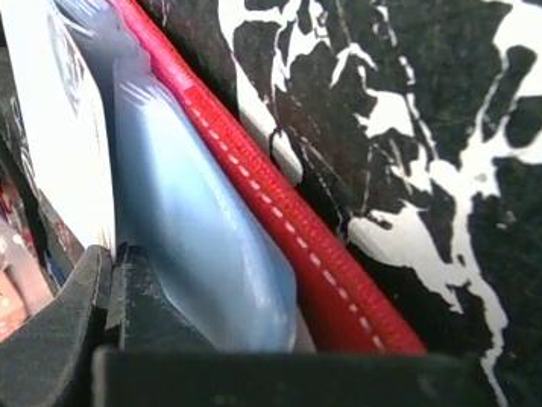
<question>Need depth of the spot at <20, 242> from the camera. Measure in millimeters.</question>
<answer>540 millimeters</answer>
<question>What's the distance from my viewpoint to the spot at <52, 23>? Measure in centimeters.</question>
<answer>13.3 centimeters</answer>
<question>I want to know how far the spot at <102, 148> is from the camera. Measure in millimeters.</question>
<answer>128 millimeters</answer>
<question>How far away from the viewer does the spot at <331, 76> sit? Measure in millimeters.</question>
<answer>83 millimeters</answer>
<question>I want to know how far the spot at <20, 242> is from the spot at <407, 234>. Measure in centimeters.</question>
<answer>51.3 centimeters</answer>
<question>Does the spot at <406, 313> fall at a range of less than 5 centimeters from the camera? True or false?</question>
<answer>false</answer>
